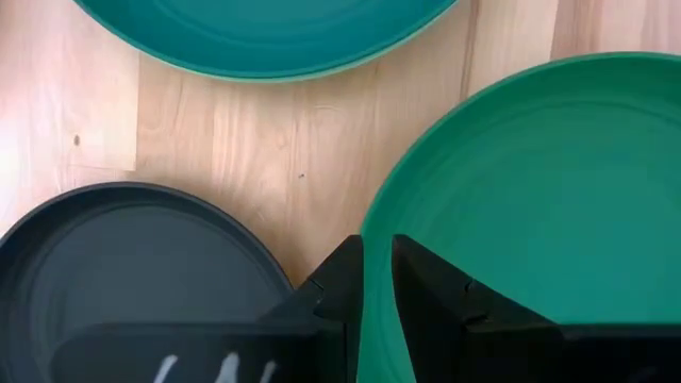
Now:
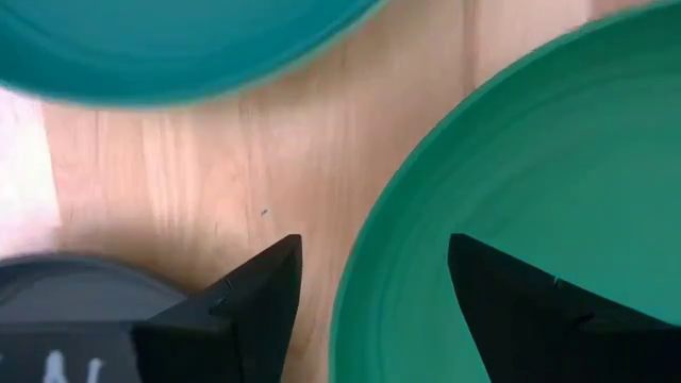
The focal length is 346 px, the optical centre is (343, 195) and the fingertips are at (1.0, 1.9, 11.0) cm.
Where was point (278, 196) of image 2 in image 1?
[314, 165]
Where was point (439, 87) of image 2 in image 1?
[444, 94]
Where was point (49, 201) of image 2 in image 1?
[129, 148]
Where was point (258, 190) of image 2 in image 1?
[298, 159]
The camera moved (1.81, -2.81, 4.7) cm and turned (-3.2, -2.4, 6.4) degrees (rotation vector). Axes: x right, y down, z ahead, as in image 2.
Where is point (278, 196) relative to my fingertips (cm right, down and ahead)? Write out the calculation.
In image 1: (314, 165)
Lens distortion: small
With the camera's turn undone = (314, 165) rotated by (3.2, 2.4, -6.4) degrees = (324, 148)
Parallax in y = 148 - 196 = -48 px
Pixels from centre = 148 - 195 = -47 px
Depth = (focal length * move down - pixels from centre * move ahead) / parallax = (346 * (-2.81) - (-47) * 4.7) / (-48) = (-972.26 - (-220.9)) / (-48) = -751.36 / (-48) = 15.7 cm
Right of the camera = (x - centre x) * depth / focal length = (278 - 343) * 15.7 / 346 = -2.9 cm
Down from the camera = (y - centre y) * depth / focal length = (196 - 195) * 15.7 / 346 = 0.0 cm
From the fingertips = (right, down, depth) - fingertips = (-2.9, 0.0, 15.7) - (1.0, 1.9, 11.0) = (-3.9, -1.9, 4.7) cm
Between the fingers? no
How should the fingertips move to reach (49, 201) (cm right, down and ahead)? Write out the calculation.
In image 1: (129, 148)
Lens distortion: small
With the camera's turn undone = (129, 148) rotated by (3.2, 2.4, -6.4) degrees = (142, 153)
Parallax in x = 142 - 49 = 93 px
Pixels from centre = 142 - 343 = -201 px
Depth = (focal length * move right - pixels from centre * move ahead) / parallax = (346 * 1.81 - (-201) * 4.7) / 93 = (626.26 - (-944.7)) / 93 = 1570.96 / 93 = 16.9 cm
Right of the camera ≈ -14.6 cm
Down from the camera ≈ 0.3 cm
From the fingertips = (right, down, depth) - fingertips = (-14.6, 0.3, 16.9) - (1.0, 1.9, 11.0) = (-15.6, -1.6, 5.9) cm
Between the fingers? no
